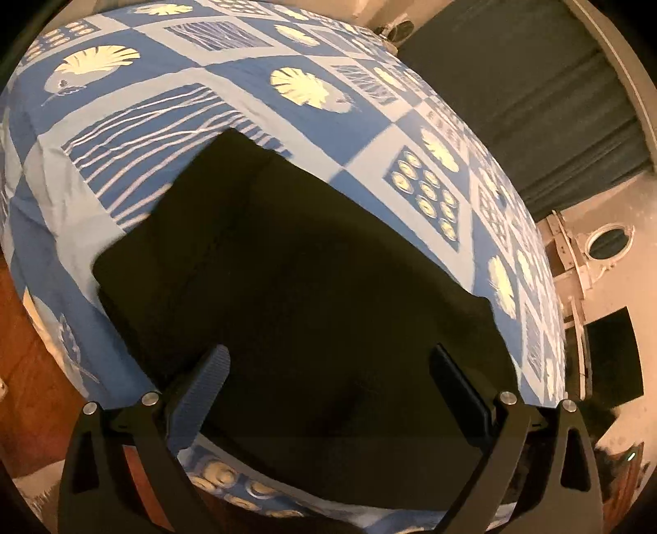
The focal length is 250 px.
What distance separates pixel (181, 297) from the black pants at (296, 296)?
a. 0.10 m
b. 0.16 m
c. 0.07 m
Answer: c.
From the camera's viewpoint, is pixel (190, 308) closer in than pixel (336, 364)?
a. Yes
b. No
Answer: a.
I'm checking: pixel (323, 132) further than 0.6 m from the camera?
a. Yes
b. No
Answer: b.
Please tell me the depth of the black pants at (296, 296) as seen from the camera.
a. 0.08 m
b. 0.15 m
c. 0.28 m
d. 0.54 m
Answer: b.
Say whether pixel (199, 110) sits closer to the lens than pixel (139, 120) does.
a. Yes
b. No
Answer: b.
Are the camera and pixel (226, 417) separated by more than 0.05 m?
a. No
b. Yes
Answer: b.
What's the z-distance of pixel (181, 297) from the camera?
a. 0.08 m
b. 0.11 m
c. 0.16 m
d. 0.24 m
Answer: b.
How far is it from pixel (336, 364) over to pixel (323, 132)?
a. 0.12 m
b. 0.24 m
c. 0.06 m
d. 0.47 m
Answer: b.
